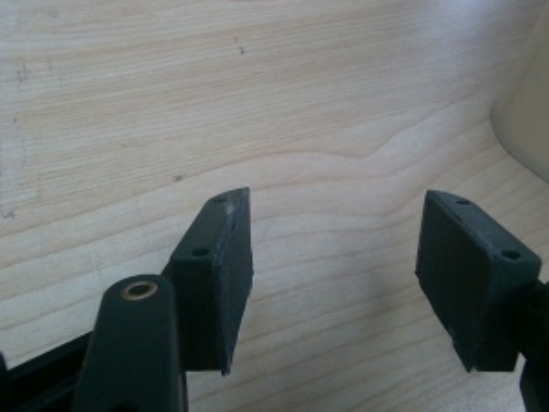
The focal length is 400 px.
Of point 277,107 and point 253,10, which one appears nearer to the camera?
point 277,107

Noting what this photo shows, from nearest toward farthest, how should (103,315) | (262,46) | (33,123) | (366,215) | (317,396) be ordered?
1. (103,315)
2. (317,396)
3. (366,215)
4. (33,123)
5. (262,46)

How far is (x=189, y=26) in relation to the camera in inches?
7.30

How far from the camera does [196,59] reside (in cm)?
17.4

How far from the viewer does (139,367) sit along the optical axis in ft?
0.17

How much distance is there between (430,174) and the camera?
140 millimetres

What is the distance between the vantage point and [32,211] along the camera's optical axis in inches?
5.38

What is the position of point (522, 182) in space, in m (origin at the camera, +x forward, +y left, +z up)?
(0.138, -0.090, 0.009)

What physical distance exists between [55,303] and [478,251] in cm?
11.5

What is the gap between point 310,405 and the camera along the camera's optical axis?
10.4 cm

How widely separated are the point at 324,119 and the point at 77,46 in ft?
0.38

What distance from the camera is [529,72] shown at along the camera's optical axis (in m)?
0.13

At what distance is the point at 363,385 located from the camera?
4.17 inches

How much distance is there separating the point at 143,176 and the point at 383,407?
0.11 meters

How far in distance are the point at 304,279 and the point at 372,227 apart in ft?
0.10

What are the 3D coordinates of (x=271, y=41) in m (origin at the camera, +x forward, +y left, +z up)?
(0.179, 0.001, 0.074)

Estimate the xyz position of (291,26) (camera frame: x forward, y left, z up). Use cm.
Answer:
(18.5, -0.8, 8.3)

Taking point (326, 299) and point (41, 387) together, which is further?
point (326, 299)

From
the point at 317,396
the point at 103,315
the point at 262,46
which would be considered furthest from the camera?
the point at 262,46

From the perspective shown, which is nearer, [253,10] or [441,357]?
[441,357]

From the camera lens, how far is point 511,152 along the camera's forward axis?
0.14 metres

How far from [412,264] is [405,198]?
0.081ft
